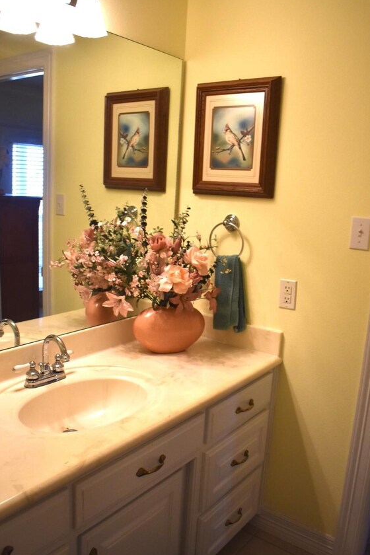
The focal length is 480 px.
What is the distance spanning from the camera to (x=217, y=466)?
5.43 feet

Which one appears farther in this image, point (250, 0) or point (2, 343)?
point (250, 0)

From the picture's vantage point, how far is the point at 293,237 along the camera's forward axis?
1844 millimetres

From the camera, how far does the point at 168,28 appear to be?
197cm

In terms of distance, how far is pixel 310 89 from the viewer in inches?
68.7

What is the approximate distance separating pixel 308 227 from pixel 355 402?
0.67 meters

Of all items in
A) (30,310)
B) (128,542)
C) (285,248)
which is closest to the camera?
(128,542)

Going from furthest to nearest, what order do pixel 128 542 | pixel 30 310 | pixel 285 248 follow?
pixel 285 248, pixel 30 310, pixel 128 542

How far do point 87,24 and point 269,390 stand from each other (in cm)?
149

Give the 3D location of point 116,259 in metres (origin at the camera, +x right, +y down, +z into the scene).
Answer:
(-0.26, -0.07, 1.80)

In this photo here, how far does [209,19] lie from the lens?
197cm

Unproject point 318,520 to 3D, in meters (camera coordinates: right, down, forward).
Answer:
(0.53, 0.97, 1.93)

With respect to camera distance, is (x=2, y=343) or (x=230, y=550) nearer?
(x=2, y=343)

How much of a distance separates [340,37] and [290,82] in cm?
22

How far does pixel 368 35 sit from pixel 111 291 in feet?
4.13

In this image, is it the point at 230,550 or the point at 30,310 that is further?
the point at 230,550

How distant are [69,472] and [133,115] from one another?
1.39 meters

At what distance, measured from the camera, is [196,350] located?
6.30 ft

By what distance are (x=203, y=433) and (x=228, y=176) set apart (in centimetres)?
101

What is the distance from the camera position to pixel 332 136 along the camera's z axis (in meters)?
1.72

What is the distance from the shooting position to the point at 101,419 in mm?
1554

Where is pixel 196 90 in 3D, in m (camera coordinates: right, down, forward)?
(0.05, -0.79, 2.02)

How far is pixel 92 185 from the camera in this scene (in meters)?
1.77
